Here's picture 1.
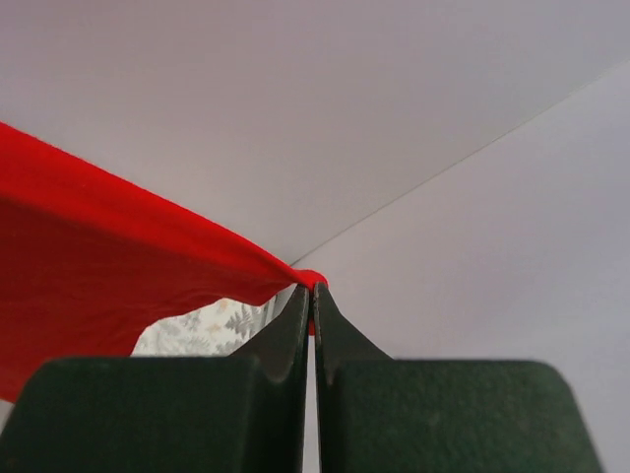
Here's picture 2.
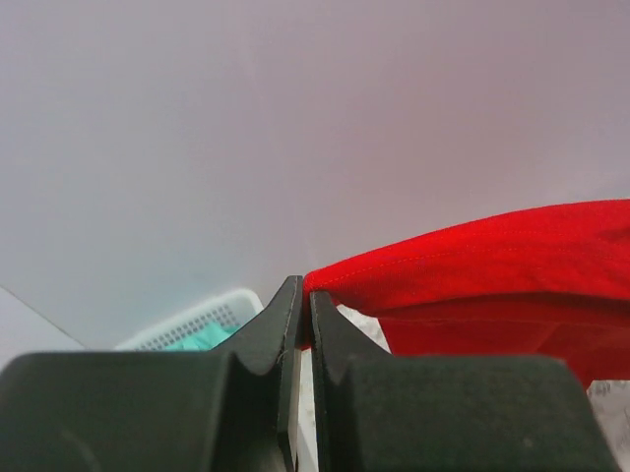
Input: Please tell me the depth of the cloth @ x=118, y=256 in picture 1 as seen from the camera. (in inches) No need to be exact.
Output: 7 in
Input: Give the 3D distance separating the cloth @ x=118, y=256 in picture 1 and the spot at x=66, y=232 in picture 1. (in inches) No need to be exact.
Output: 1 in
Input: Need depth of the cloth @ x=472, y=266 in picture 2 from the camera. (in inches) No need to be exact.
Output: 5 in
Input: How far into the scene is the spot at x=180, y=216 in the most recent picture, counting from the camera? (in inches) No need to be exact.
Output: 19 in
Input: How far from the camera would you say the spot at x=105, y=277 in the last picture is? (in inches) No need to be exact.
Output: 21 in
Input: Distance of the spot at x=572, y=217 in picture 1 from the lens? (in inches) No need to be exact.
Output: 14 in
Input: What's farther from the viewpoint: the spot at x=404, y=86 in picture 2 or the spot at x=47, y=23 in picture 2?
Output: The spot at x=404, y=86 in picture 2
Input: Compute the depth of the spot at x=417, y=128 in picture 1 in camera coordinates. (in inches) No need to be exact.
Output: 18 in
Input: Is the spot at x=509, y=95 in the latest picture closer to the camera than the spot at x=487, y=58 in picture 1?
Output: No
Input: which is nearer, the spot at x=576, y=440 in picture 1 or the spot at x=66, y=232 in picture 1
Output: The spot at x=576, y=440 in picture 1
